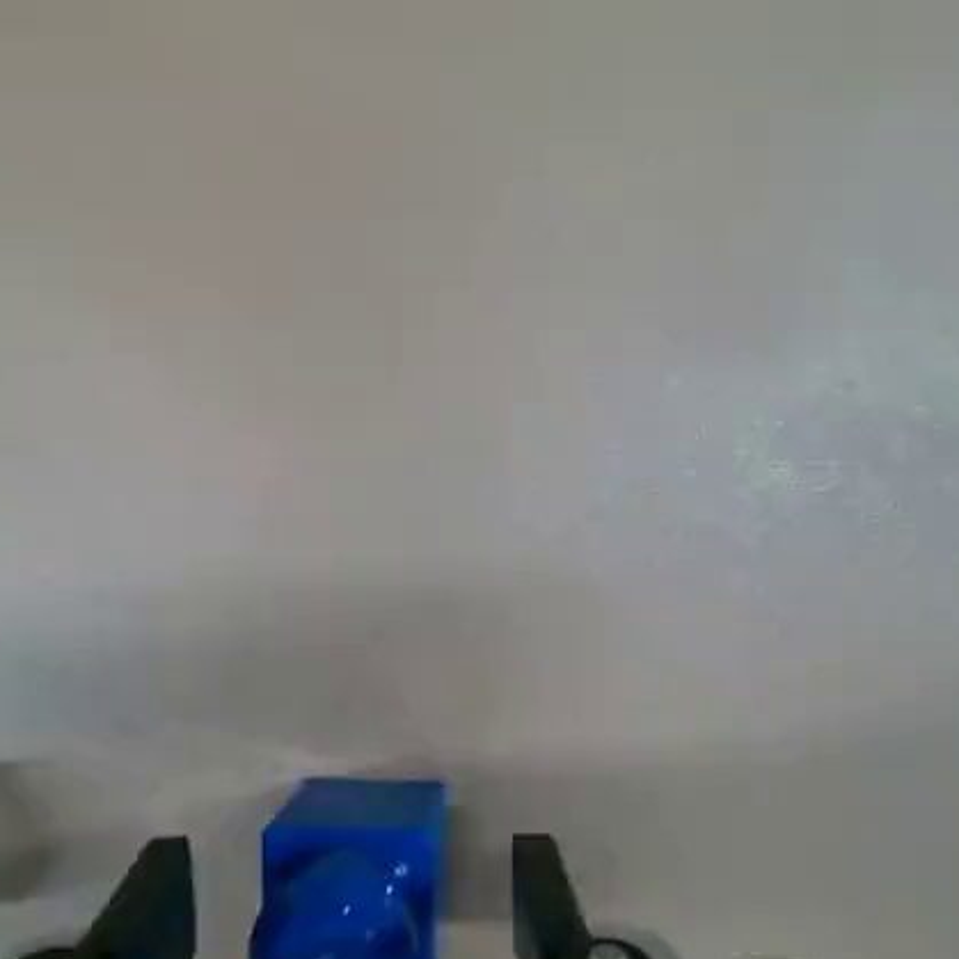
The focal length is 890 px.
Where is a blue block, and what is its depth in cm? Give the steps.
Pixel: (344, 939)
Edge pixels: (261, 904), (437, 914)
Size in pixels = sqrt((437 - 261)^2 + (914 - 904)^2) = 176 px
True size: about 3.1 cm
Distance from the camera = focal length * true size / size in pixels = 890 * 3.1 / 176 = 15.7 cm
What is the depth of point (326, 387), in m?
0.195
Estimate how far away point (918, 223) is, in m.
0.184
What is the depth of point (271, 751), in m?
0.195
